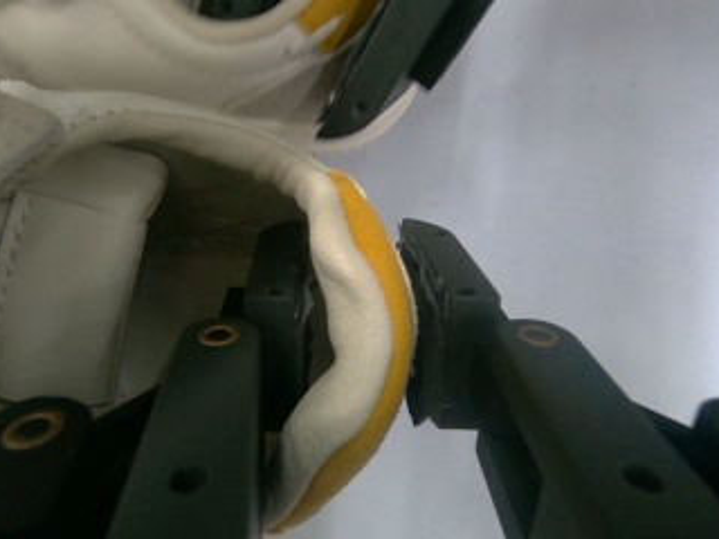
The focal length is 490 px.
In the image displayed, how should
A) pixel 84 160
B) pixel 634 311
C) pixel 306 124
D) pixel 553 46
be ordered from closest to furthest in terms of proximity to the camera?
pixel 84 160, pixel 306 124, pixel 634 311, pixel 553 46

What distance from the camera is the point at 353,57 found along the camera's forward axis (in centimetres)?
9.5

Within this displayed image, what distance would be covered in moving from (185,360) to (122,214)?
1.09 inches

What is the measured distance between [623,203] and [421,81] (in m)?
0.10

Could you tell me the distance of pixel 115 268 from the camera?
79 mm

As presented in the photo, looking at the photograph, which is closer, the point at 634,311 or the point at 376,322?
the point at 376,322

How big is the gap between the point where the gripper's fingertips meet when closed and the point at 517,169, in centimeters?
8.0

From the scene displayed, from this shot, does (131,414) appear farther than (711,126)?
No

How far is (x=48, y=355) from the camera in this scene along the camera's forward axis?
7.7 cm

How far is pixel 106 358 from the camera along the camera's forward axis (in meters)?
0.08

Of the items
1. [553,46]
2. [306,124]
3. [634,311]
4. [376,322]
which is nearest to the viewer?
[376,322]

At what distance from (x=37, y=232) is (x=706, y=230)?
17.7 centimetres

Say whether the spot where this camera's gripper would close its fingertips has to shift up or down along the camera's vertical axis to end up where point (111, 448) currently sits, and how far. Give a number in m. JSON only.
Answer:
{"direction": "down", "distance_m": 0.029}

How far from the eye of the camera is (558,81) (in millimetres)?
168

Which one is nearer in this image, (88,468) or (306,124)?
(88,468)

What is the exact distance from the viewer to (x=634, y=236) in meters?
0.15

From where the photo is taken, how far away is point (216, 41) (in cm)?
8.7

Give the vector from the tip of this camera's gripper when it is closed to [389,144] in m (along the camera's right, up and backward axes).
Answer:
(0.013, 0.036, -0.054)

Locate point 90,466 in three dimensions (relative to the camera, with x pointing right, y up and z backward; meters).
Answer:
(-0.034, -0.025, -0.059)

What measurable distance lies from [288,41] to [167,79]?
2.5 centimetres

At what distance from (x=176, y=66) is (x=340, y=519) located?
12.0cm

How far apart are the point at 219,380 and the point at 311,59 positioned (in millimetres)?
63

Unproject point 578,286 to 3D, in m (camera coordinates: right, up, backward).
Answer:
(0.065, -0.005, -0.151)

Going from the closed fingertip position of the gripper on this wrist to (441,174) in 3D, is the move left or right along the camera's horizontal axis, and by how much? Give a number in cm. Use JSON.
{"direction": "right", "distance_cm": 3.0}

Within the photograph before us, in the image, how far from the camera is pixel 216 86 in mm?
95

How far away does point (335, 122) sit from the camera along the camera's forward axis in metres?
0.10

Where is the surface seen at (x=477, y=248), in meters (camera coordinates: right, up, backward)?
(0.036, 0.007, -0.153)
